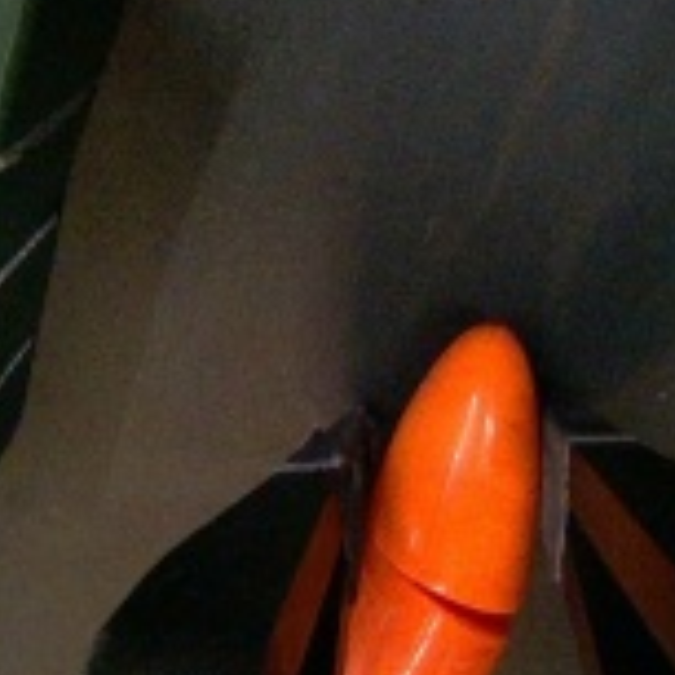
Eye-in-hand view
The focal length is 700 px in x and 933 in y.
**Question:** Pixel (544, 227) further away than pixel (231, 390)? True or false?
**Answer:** False.

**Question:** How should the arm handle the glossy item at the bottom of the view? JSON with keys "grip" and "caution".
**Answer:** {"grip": "close the fingers on its opposite sides with gentle, even force", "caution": "smooth surface may slip, so check the hold before lifting"}

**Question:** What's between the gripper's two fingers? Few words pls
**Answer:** a shiny orange object with a rounded tip

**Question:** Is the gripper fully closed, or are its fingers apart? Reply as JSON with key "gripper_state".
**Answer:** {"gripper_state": "fingers apart"}

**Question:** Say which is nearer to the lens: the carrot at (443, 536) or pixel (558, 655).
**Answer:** The carrot at (443, 536).

